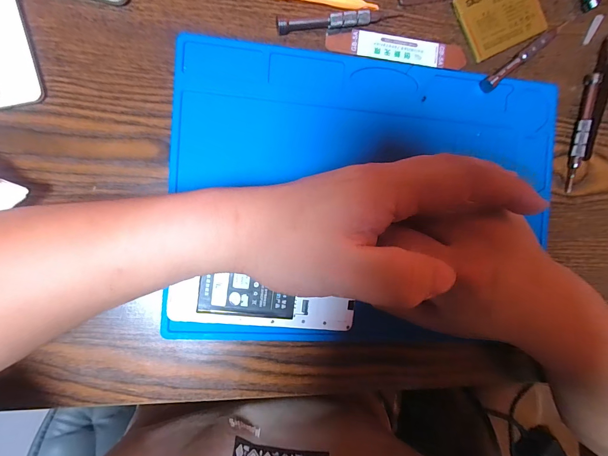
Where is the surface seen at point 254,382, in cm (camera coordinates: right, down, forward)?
(-4.0, 12.3, 25.5)

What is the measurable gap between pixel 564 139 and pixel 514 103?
63mm

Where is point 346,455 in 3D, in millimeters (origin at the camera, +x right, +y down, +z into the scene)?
(38, 205, 288)

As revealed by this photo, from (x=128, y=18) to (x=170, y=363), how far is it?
260mm

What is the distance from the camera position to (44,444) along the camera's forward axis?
1.372 feet

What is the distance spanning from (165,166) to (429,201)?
0.619 feet

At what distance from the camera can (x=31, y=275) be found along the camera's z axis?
15.5cm

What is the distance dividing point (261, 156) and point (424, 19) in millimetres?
179

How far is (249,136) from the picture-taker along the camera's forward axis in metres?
0.250

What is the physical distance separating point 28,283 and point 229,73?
7.39 inches

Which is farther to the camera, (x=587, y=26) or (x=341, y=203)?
(x=587, y=26)

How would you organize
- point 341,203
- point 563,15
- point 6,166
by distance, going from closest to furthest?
point 341,203
point 6,166
point 563,15

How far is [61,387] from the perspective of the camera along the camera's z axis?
23.5cm

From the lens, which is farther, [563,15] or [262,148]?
[563,15]

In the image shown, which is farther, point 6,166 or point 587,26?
point 587,26

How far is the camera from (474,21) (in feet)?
0.887

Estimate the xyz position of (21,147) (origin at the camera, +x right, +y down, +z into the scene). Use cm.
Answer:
(-20.1, -5.7, 22.8)

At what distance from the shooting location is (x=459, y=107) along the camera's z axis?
0.897ft

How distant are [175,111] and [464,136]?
23.7 centimetres

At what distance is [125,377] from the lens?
0.790ft

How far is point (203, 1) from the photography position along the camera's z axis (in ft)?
0.797

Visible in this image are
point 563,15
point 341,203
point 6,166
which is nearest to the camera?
point 341,203

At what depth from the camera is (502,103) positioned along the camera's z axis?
10.89 inches
